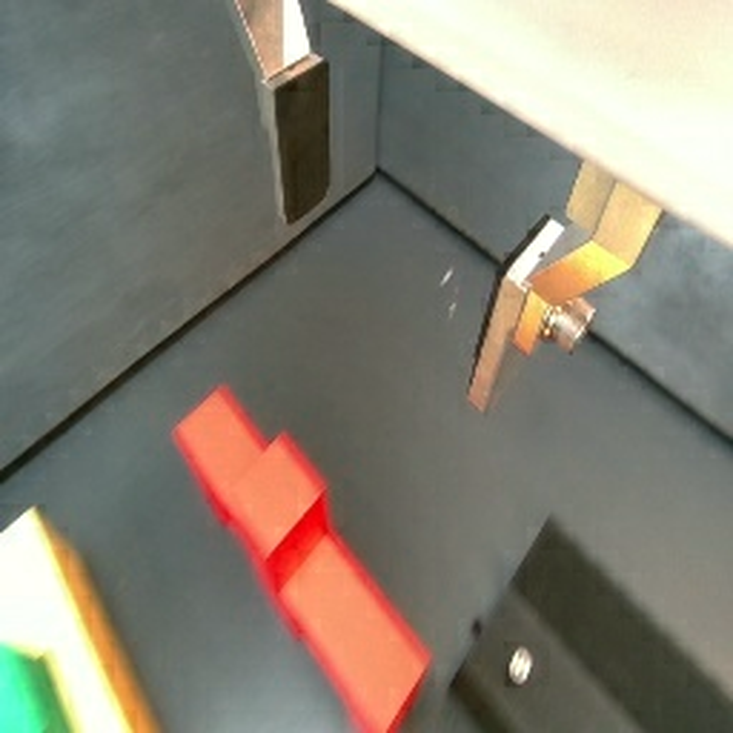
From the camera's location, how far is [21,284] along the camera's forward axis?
300 millimetres

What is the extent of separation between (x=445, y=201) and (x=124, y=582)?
13.68 inches

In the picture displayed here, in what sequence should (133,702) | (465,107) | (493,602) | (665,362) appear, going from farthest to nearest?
1. (465,107)
2. (665,362)
3. (493,602)
4. (133,702)

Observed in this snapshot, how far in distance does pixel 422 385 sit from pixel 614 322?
6.19 inches

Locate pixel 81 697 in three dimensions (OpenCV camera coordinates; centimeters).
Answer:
(-12.1, 10.8, 19.5)

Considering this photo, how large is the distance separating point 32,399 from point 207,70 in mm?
230

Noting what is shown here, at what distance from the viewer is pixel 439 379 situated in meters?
0.343

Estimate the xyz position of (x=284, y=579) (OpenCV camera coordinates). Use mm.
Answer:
(-33, 71, 203)

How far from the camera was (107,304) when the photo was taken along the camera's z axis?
0.328 meters

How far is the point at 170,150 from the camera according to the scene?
1.144ft

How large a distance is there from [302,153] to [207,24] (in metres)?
0.299

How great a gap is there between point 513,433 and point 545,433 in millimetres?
23

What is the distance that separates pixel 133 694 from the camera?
230 mm

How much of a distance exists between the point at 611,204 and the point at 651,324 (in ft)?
0.979

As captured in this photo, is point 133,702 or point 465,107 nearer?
point 133,702

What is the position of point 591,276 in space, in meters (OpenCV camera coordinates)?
(0.052, -0.016, 0.099)

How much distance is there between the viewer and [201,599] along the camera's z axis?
0.267 m

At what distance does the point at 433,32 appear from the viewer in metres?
0.078

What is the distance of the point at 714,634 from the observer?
0.257 meters

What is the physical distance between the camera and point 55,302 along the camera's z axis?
311 millimetres

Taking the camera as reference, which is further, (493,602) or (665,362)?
(665,362)

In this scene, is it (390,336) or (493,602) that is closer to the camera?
(493,602)

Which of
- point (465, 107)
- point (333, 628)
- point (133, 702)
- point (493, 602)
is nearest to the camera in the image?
point (333, 628)
